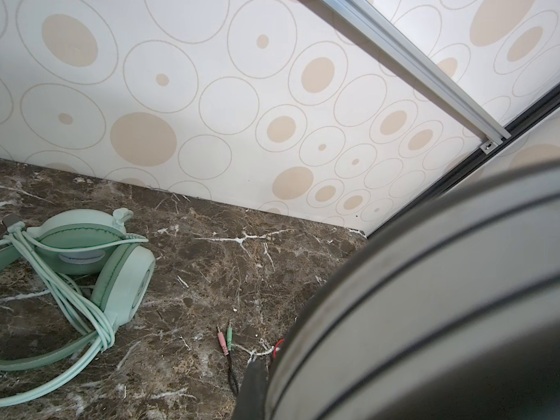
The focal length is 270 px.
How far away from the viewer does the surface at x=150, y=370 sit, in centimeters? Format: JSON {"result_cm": 35.8}
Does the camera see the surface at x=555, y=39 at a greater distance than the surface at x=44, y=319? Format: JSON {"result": true}
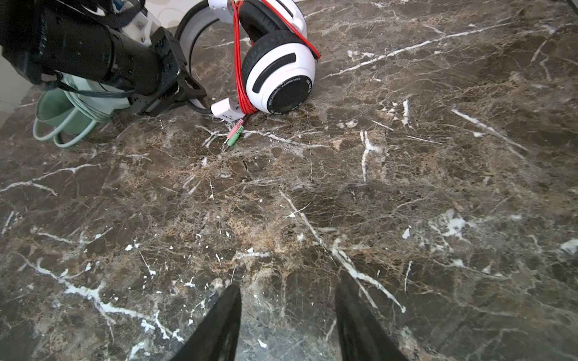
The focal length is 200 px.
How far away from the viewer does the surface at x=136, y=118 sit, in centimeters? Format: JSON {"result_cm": 38.6}
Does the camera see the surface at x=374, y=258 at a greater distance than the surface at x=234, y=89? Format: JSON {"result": false}
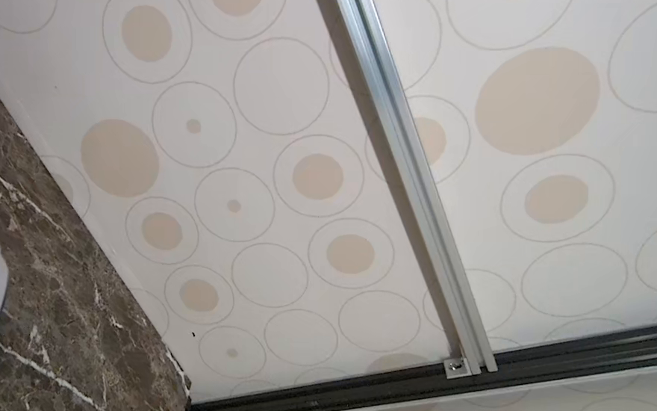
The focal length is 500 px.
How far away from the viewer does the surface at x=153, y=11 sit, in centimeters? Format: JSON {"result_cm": 51.0}
